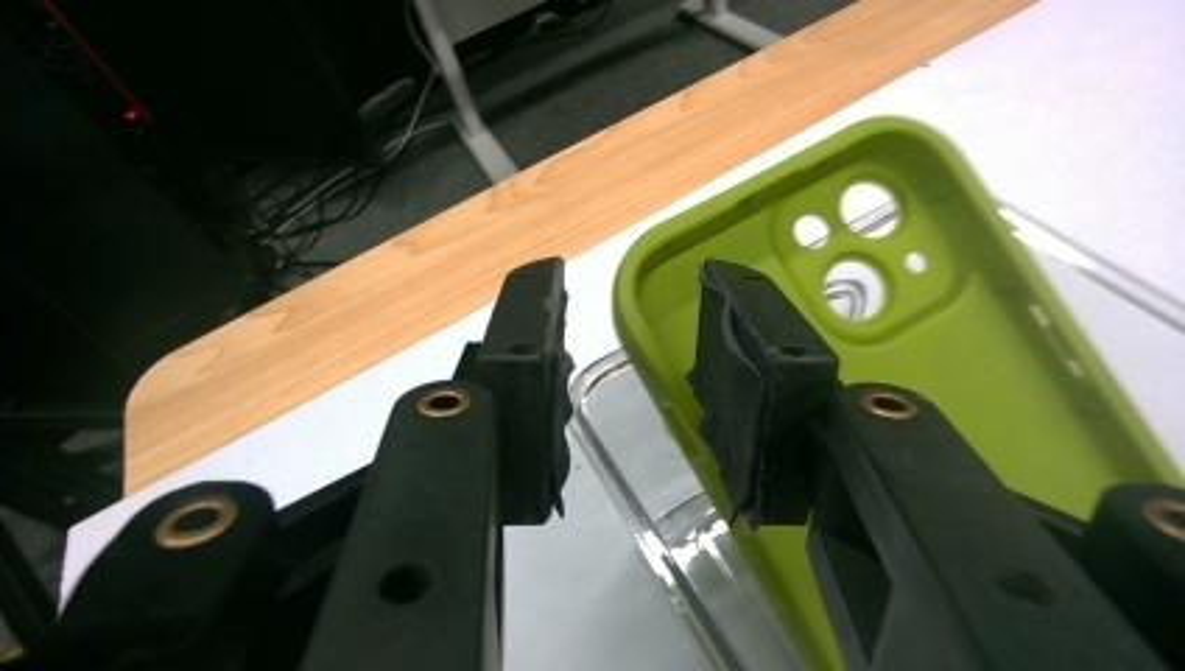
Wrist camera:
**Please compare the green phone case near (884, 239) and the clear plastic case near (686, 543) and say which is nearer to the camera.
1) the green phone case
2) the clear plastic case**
1

